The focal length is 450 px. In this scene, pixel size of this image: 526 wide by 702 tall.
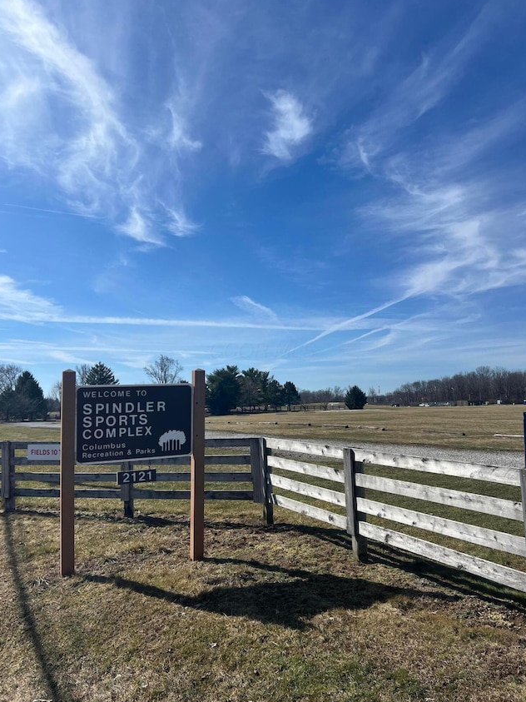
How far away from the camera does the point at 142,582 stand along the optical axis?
4994 mm

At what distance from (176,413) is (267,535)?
93.5 inches

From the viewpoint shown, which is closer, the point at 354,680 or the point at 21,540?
the point at 354,680

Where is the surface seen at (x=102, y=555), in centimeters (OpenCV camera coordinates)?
(-213, 274, 596)

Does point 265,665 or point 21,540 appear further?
point 21,540

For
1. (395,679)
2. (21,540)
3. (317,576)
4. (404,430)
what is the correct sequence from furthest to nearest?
1. (404,430)
2. (21,540)
3. (317,576)
4. (395,679)

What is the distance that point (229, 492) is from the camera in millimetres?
7808

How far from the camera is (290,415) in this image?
63321mm

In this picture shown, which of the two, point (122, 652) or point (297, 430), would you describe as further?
point (297, 430)

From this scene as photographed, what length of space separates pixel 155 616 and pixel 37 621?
112cm

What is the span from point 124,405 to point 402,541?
12.1 ft

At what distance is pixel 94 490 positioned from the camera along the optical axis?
8.30 m

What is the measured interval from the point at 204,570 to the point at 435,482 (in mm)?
6771

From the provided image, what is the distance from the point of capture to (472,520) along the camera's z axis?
23.3 ft

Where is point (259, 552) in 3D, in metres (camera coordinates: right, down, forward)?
(-0.05, 2.69, 5.95)

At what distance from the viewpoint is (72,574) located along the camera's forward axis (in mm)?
5340

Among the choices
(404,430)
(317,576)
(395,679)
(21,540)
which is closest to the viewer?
(395,679)

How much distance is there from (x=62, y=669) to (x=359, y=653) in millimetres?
2272

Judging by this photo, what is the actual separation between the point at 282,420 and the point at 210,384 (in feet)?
91.1

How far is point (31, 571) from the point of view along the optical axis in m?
5.47

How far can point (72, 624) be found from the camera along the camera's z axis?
4.13 meters

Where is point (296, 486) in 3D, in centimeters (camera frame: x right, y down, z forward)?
(50, 204, 668)

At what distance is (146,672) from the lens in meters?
3.30
